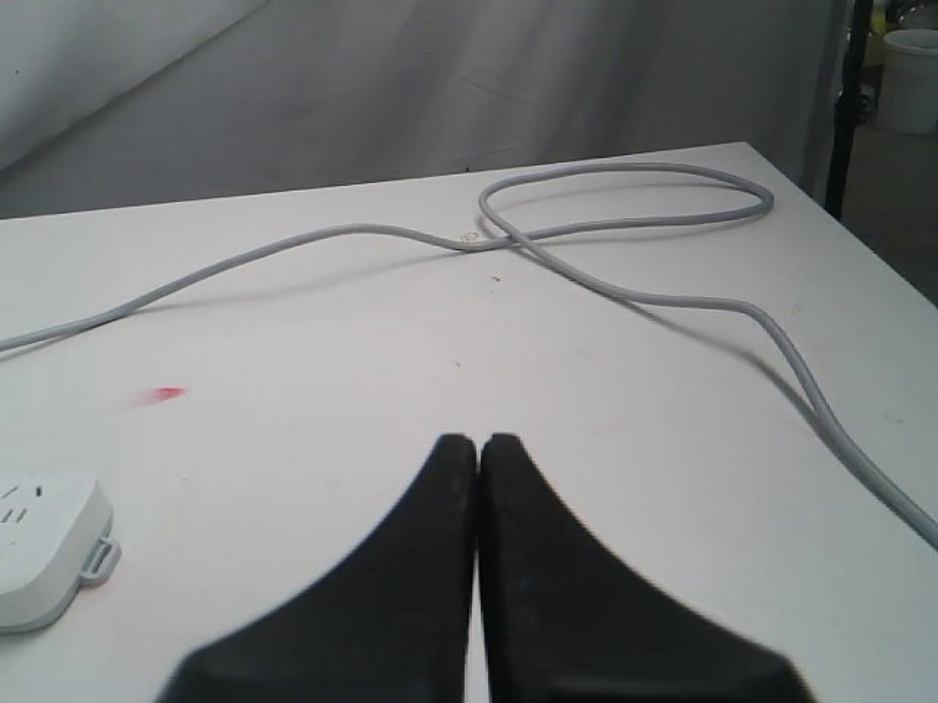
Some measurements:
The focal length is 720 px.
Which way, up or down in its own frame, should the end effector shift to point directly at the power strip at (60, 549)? down
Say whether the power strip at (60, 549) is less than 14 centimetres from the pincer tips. no
